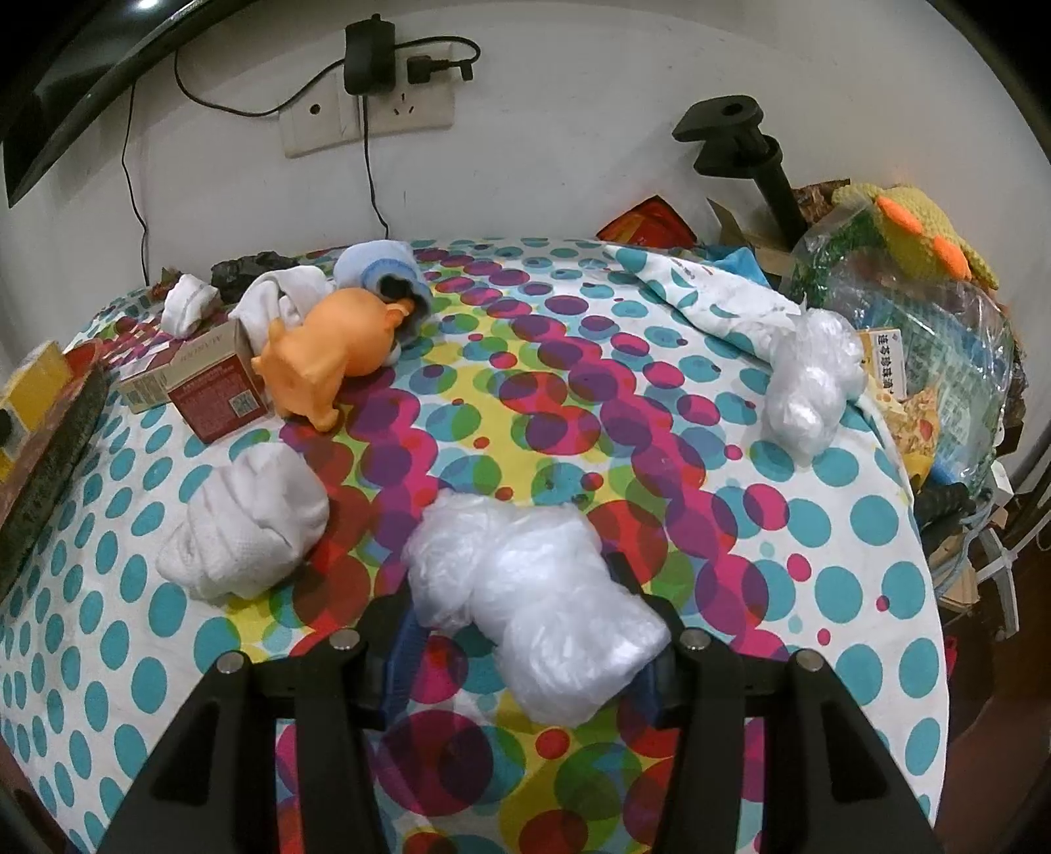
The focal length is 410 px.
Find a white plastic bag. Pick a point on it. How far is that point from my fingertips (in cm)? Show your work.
Where the fingertips would meet: pixel (521, 565), depth ≈ 12.9 cm
White plastic bag: pixel (527, 573), depth ≈ 8.6 cm
Ahead = object depth − fingertip depth = 8.6 − 12.9 = -4.3 cm
Right of the fingertips ≈ 0.1 cm
Down from the fingertips ≈ -1.0 cm
Total distance = √(ahead² + right² + down²) = √((-4.3)² + 0.1² + (-1.0)²) = 4.4 cm
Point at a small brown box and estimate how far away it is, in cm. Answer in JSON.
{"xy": [209, 383], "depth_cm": 15.1}
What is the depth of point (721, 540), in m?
0.133
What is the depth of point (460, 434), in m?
0.171
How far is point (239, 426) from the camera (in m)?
0.177
